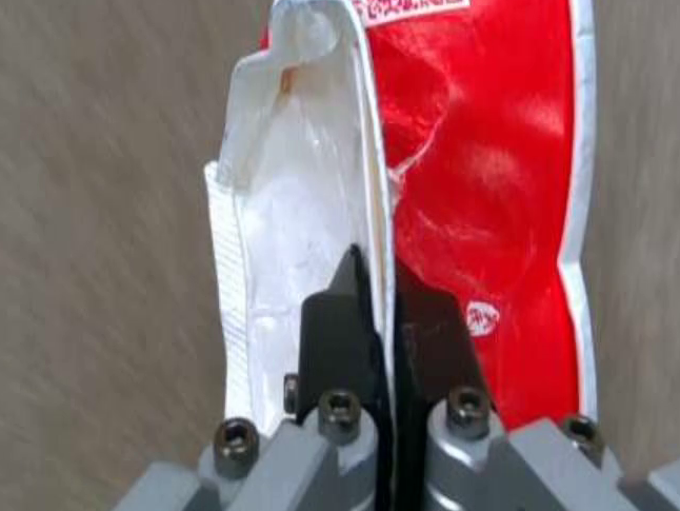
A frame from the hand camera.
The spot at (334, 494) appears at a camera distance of 8.3 cm.
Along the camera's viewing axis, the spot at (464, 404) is 9.4 cm out.
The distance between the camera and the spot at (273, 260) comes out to 16.9 cm.
